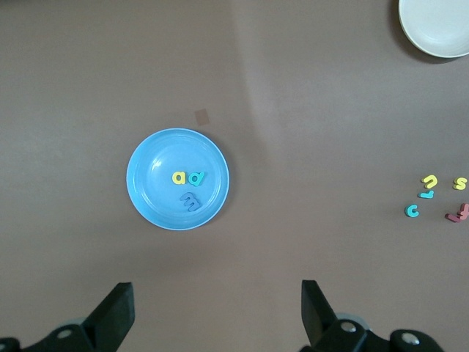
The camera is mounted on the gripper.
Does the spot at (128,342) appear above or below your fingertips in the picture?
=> below
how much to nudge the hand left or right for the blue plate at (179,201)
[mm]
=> 104 mm left
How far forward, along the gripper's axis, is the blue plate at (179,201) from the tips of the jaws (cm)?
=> 40.6 cm
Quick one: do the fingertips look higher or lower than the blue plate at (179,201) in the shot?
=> lower
